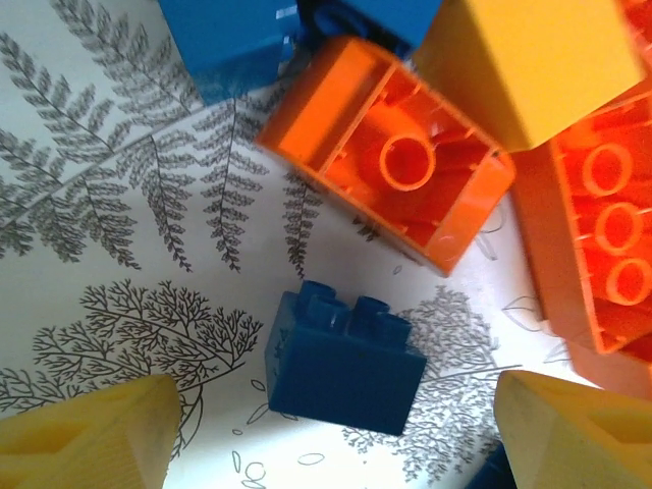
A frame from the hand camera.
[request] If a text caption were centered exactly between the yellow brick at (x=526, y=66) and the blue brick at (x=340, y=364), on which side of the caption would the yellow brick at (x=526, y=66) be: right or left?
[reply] right
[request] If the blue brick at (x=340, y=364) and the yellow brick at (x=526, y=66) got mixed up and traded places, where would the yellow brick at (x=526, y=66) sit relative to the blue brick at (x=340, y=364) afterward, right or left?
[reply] left
